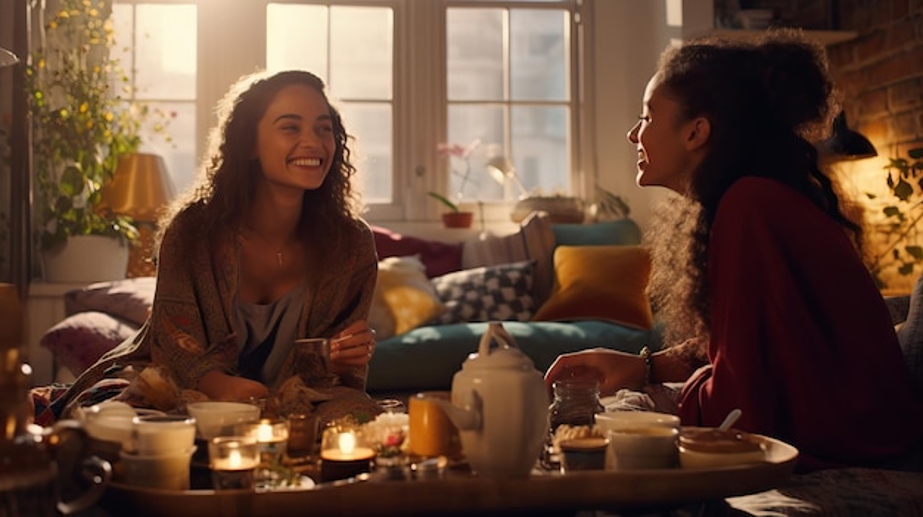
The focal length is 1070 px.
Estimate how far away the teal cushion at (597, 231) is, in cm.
455.1
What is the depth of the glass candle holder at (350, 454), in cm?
137.8
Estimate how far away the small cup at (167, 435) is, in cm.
126.8
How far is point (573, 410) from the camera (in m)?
1.653
